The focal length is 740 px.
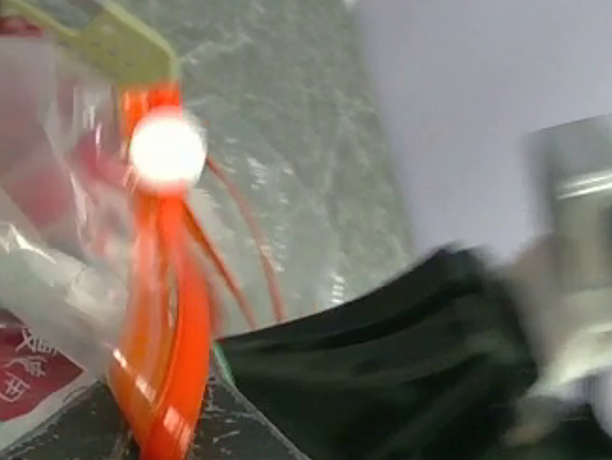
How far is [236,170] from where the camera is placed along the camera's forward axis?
67.5cm

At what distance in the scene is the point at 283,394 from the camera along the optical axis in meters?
0.242

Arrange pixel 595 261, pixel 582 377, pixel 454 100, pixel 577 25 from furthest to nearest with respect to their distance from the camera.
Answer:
pixel 454 100 → pixel 577 25 → pixel 582 377 → pixel 595 261

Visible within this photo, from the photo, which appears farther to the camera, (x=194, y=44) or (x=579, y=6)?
(x=579, y=6)

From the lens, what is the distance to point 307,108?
0.833 metres

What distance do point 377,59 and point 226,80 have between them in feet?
1.231

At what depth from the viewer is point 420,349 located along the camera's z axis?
23.6cm

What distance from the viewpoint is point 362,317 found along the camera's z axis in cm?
25.6

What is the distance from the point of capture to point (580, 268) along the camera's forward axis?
22.2 centimetres

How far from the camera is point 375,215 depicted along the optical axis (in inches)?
34.12

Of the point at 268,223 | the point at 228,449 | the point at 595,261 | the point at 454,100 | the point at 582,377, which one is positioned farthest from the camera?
the point at 454,100

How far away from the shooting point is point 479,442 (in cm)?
23.8

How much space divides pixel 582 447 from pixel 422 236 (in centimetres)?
72.2

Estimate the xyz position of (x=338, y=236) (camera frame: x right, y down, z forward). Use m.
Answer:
(0.031, 0.007, 0.779)

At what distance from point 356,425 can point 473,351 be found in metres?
0.046

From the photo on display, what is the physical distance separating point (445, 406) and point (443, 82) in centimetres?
79.1

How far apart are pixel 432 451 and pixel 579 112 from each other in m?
0.708

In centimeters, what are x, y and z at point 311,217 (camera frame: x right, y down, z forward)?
(0.4, -1.2, 74.4)

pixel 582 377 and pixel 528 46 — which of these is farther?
pixel 528 46

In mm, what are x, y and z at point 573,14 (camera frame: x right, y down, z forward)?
(301, -245, 887)

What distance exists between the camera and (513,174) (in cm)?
90.6

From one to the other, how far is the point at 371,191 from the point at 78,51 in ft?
1.476

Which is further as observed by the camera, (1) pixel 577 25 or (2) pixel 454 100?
(2) pixel 454 100
